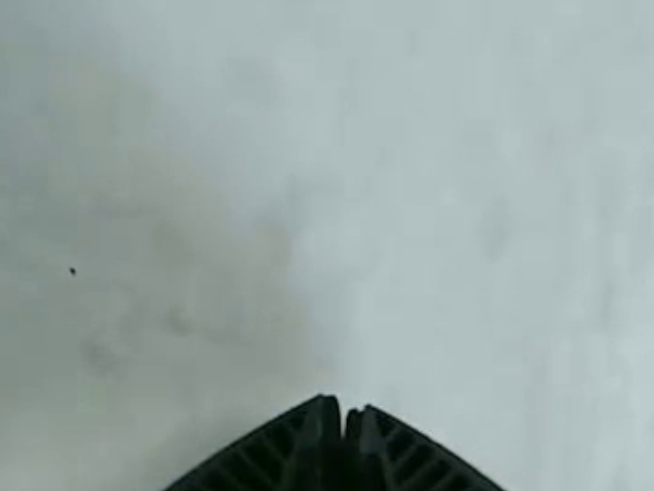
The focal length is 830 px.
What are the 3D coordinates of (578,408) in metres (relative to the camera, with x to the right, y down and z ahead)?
(0.044, 0.029, 0.143)

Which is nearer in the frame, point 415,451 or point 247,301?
point 415,451

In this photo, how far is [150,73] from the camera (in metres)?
0.139

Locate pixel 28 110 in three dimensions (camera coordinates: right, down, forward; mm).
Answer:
(-47, -21, 139)

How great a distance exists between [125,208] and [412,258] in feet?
0.157

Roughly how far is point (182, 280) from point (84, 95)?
33 mm

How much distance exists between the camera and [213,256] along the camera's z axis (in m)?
0.141

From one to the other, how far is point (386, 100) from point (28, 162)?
0.058 metres

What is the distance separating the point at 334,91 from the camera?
0.459 ft

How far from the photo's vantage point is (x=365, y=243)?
0.141 metres

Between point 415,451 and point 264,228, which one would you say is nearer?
point 415,451

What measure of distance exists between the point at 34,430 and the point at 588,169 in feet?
0.339

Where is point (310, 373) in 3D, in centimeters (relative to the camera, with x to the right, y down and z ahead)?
(-0.3, 2.2, 14.2)

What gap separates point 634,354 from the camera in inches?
5.61

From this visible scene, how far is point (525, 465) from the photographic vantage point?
143 millimetres

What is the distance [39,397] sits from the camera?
142 millimetres

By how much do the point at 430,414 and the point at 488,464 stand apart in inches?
0.55

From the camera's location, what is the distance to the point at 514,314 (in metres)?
0.142

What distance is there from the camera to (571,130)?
0.462 feet
